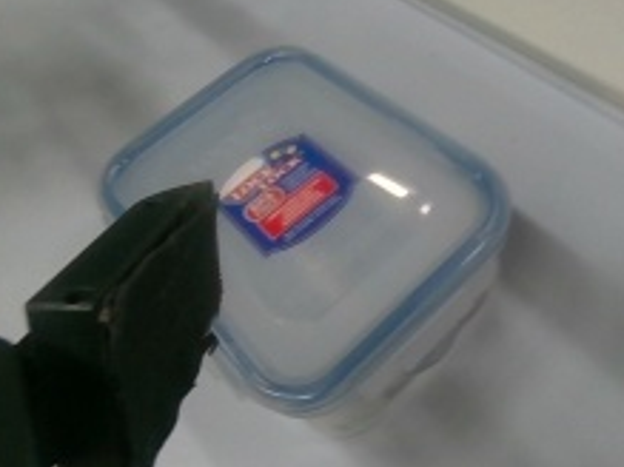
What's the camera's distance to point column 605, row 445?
6.9 in
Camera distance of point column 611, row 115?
9.2 in
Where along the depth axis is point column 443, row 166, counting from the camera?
7.2 in
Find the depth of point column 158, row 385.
3.1 in
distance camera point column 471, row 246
6.5 in
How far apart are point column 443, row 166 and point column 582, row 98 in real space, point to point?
3.9 in
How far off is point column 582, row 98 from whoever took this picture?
9.5 in
